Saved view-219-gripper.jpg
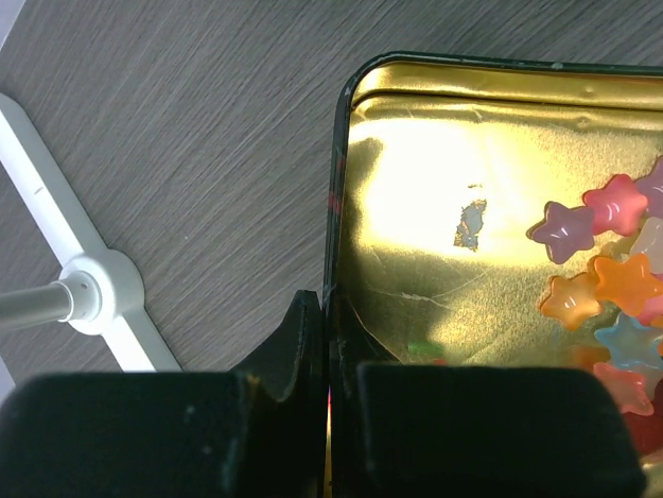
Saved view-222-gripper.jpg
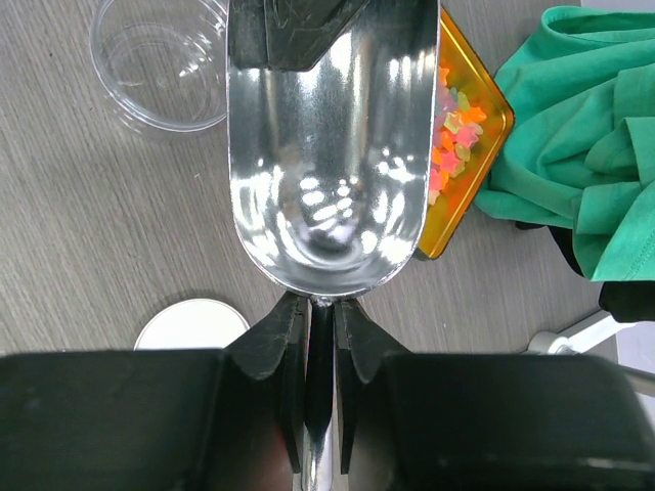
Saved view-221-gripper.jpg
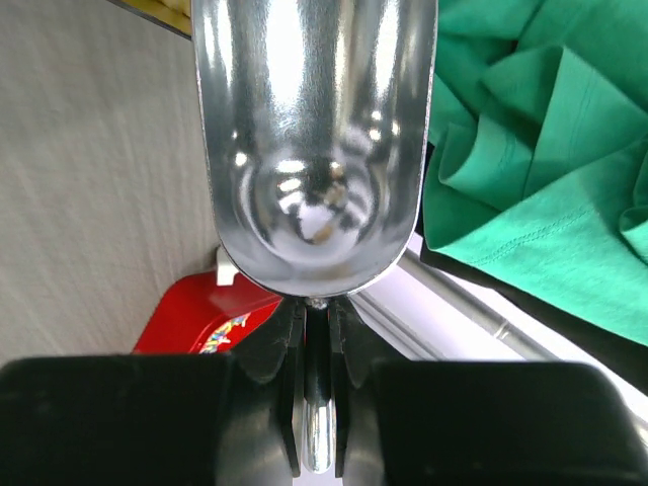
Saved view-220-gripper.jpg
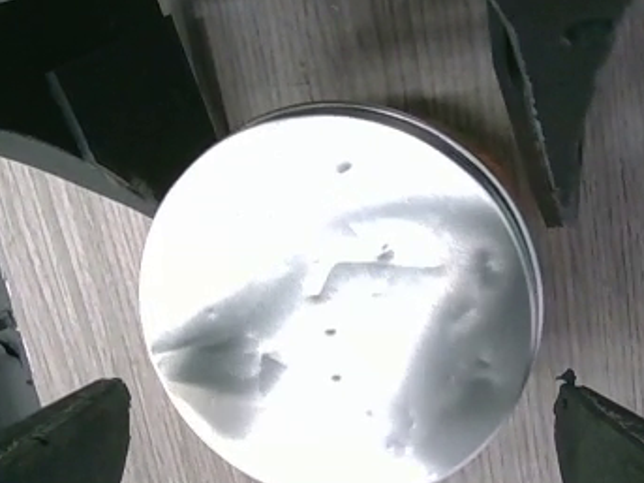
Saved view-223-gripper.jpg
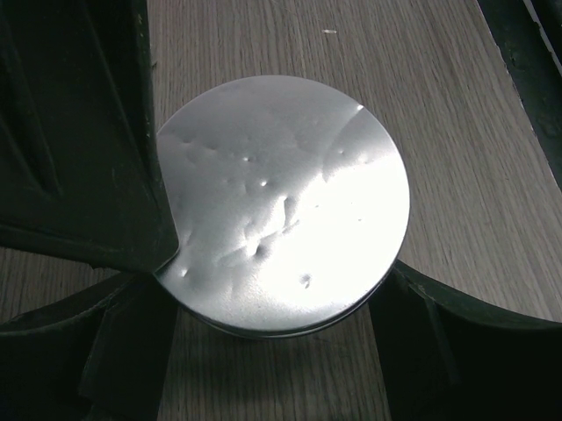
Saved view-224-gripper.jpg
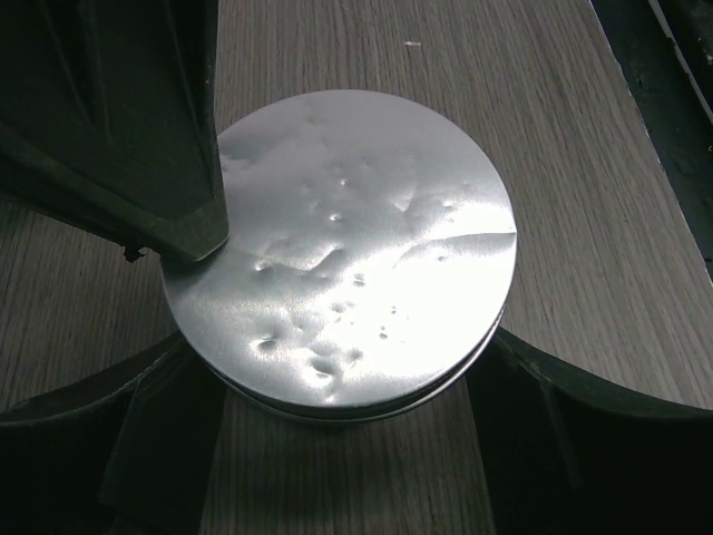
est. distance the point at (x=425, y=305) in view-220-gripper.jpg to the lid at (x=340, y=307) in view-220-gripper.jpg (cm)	1.7
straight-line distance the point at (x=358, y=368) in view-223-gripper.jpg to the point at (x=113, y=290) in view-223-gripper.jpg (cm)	10.1
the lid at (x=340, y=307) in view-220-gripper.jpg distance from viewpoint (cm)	14.6
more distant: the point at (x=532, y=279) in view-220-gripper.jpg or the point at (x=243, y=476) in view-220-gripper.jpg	point at (x=243, y=476) in view-220-gripper.jpg
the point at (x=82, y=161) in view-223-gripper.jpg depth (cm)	6.6
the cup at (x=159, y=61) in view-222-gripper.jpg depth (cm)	26.8
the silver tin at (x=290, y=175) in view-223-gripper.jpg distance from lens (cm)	10.0
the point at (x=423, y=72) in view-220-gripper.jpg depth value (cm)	20.1
